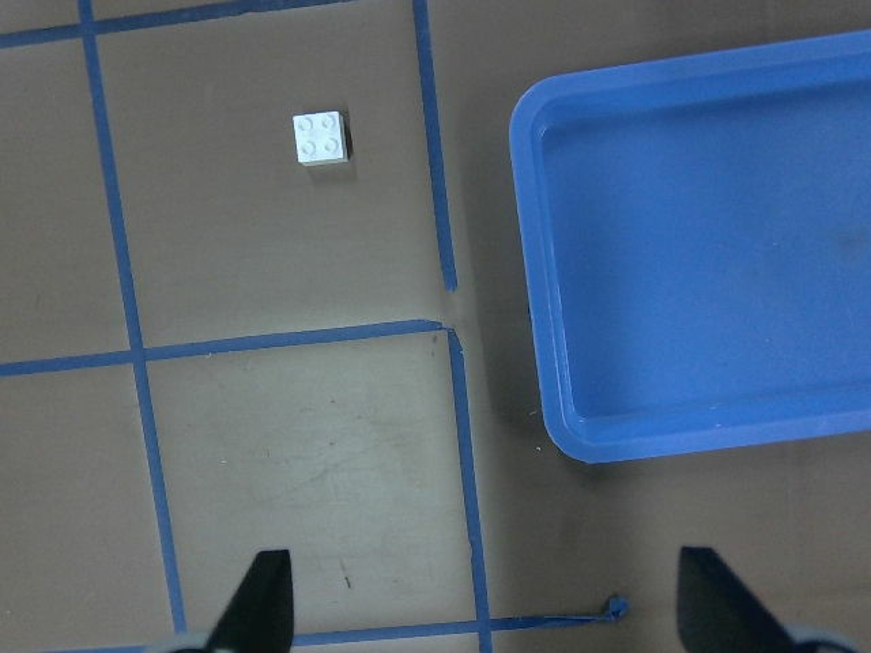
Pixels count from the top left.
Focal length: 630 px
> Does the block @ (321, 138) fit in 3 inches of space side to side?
Yep.
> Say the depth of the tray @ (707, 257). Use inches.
17.9
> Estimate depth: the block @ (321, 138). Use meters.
0.444
